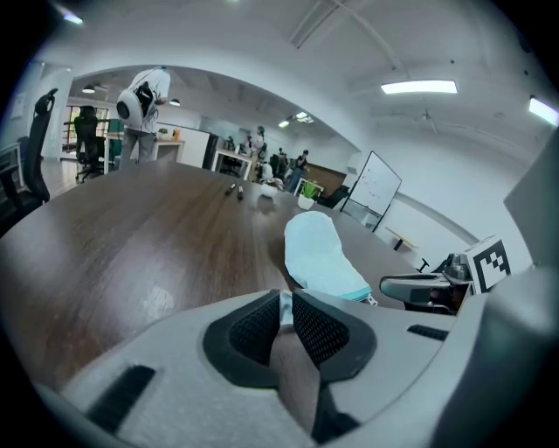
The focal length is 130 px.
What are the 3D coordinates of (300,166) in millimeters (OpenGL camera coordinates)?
(452, 1707, -3728)

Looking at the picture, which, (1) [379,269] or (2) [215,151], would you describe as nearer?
(1) [379,269]

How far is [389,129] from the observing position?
2.357 m

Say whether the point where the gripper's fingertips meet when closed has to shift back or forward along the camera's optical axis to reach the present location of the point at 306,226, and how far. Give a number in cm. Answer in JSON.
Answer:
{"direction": "forward", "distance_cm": 13.1}

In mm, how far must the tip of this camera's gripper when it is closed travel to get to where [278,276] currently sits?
74

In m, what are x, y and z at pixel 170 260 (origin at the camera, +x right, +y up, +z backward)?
(-0.137, -0.043, -0.127)

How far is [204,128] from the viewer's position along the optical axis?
401.0cm

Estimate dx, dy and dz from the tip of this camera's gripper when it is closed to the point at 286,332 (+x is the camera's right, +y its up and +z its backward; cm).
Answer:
(-0.7, -5.6, -0.3)

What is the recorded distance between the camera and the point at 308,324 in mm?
79

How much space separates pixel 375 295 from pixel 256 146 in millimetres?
3382

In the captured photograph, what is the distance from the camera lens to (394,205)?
2.372m

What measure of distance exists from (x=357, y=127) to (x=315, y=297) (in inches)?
154.07

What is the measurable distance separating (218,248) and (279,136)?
6.096m

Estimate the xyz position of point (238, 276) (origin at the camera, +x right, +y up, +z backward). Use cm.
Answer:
(-5.8, -6.5, -15.5)

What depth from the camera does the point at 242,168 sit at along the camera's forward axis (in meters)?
3.906

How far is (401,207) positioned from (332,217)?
108.41 inches

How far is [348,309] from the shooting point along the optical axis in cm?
7.1

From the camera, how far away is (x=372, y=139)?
9.222 ft

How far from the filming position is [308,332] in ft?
0.256

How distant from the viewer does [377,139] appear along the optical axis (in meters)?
2.678

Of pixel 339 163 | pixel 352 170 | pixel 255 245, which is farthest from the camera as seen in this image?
pixel 339 163

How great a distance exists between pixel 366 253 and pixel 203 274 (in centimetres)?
43.9

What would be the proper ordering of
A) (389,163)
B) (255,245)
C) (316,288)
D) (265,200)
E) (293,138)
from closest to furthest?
(316,288) < (255,245) < (265,200) < (389,163) < (293,138)

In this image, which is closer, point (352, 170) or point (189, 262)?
point (189, 262)

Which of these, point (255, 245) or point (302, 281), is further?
point (255, 245)

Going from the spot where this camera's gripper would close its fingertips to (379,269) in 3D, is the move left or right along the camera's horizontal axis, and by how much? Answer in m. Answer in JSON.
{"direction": "right", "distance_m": 0.255}

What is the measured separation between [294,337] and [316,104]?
132.75 inches
